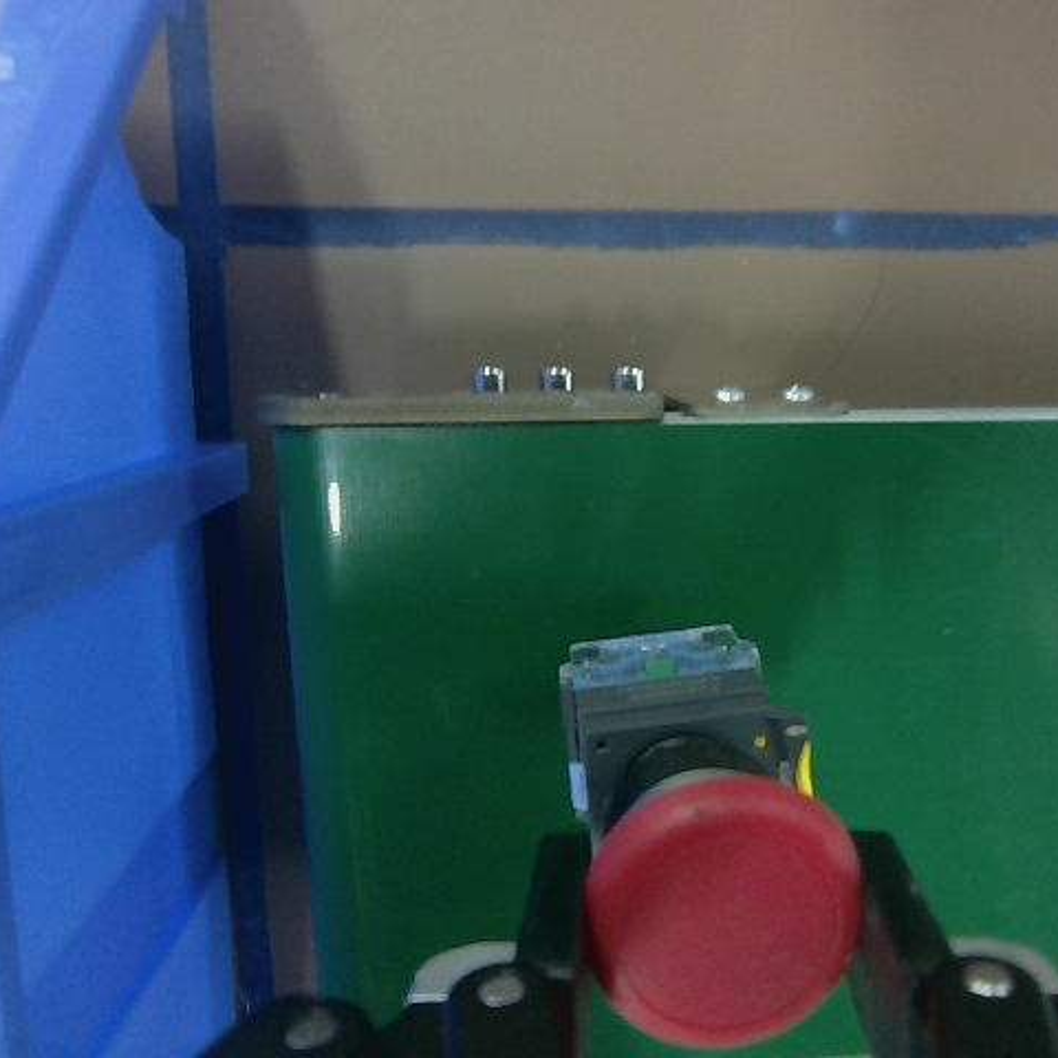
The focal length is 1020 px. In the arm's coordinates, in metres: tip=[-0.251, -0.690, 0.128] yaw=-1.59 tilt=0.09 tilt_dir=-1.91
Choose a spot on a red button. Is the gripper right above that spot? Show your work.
Red button: at (724, 893)
Spot straight below the gripper: (713, 899)
Error right in the picture ~ -0.002 m
Error up in the picture ~ 0.012 m
Picture right, in the arm's axes = (cos(yaw), sin(yaw)) = (cos(-1.59), sin(-1.59)) = (-0.019, -1.000)
Picture up, in the arm's axes = (-sin(yaw), cos(yaw)) = (1.000, -0.019)
Move = error right * picture right + error up * picture up = -0.002 * (-0.019, -1.000) + 0.012 * (1.000, -0.019) = (0.012, 0.002) m
Target = tip + move = (-0.251, -0.690) + (0.012, 0.002) = (-0.239, -0.688) m
Distance to move = sqrt(0.012**2 + 0.002**2) = 0.012 m
Lined up (within 0.02 m)? 0.012 < 0.02, so yes
